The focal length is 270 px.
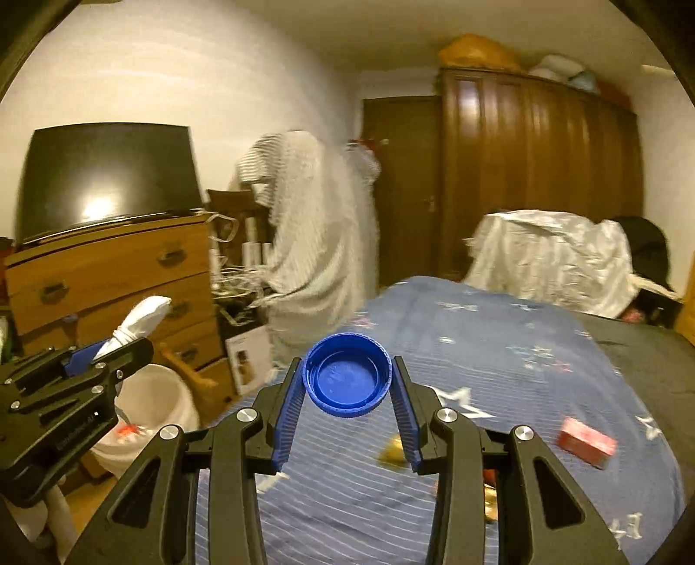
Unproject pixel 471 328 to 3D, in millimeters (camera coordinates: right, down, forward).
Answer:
(375, 89, 745)

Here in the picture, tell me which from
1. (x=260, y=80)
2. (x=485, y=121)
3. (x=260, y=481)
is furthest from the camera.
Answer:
(x=485, y=121)

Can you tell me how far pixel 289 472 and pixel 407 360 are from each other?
36.7cm

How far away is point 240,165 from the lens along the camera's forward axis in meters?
1.30

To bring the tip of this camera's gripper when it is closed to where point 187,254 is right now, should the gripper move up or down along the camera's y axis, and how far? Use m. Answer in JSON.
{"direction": "up", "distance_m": 0.182}

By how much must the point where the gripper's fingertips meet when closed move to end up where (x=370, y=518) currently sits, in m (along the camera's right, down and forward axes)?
(0.024, 0.209, 0.095)

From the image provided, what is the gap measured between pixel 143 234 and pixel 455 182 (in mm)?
1930

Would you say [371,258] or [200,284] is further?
[371,258]

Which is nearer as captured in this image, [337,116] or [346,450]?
[346,450]

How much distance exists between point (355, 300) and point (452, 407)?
1.25 m

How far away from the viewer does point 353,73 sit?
2.10m

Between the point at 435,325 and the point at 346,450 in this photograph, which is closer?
the point at 346,450

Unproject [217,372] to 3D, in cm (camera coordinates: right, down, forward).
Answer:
(-51.6, 29.2, 95.0)

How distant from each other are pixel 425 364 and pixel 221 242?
42.77 inches

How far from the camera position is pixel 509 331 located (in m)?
0.73

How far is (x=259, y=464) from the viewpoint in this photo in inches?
2.46

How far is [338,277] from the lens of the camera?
1.52 metres

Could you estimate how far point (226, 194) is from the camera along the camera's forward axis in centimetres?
121.7

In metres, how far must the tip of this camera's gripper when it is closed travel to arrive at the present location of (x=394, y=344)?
0.52

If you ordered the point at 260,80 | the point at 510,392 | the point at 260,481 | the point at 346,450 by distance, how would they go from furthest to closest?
the point at 260,80 → the point at 510,392 → the point at 346,450 → the point at 260,481

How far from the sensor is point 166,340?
742 mm

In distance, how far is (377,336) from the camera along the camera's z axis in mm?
661

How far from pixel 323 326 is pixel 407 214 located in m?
1.56

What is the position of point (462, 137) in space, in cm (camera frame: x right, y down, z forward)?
(86.9, -121.5, 161.7)

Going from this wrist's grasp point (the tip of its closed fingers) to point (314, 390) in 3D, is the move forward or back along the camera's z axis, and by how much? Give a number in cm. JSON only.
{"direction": "back", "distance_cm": 2.5}

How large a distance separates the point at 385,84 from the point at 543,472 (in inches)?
120.55

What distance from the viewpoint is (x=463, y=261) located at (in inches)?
73.35
